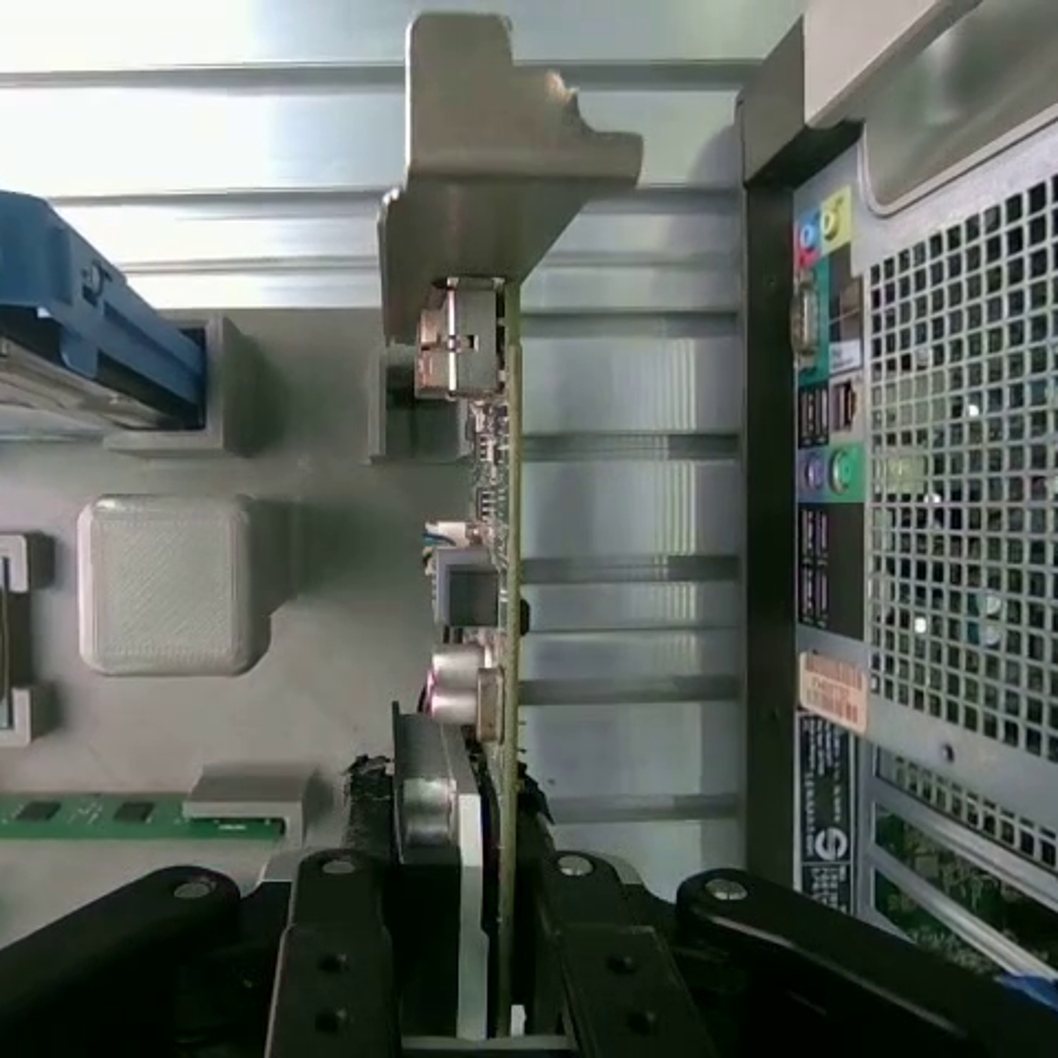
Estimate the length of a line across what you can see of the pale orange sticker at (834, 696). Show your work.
Actual span ≈ 1.8 cm
Edges: (834, 660), (834, 721)
Span in pixels = 721 − 660 = 61 px
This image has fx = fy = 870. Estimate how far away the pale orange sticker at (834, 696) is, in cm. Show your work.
Distance from the camera = focal length × actual span / span in pixels = 870 × 1.8 / 61 = 25.7 cm
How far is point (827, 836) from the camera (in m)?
0.269
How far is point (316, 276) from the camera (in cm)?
28.0
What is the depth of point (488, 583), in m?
0.138
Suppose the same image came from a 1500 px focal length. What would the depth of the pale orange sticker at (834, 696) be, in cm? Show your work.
Distance from the camera = focal length × actual span / span in pixels = 1500 × 1.8 / 61 = 44.3 cm
